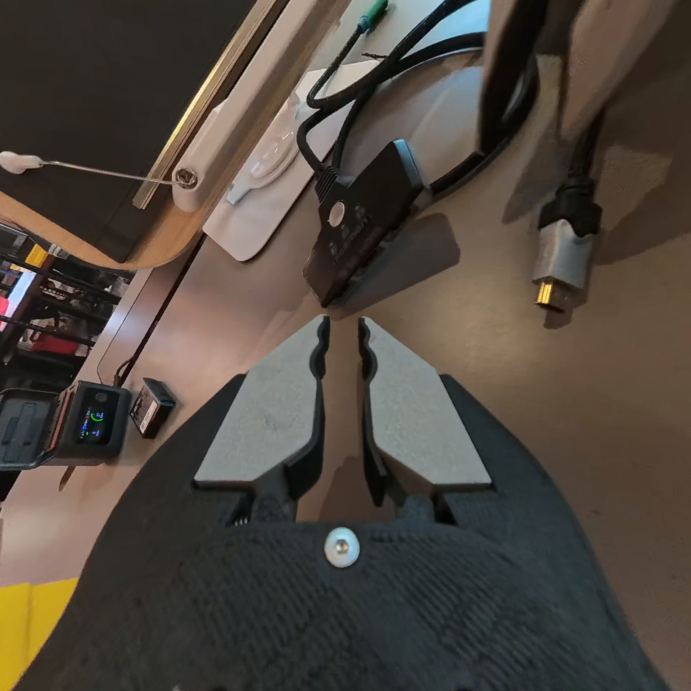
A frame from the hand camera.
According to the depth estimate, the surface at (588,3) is 8.2 cm from the camera.
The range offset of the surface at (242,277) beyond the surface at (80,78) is 12.1 cm.
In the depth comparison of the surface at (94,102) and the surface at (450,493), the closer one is the surface at (450,493).
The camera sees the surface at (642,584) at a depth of 8.8 cm.
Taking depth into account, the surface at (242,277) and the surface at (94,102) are 14.3 cm apart.
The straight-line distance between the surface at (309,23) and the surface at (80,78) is 13.2 cm.
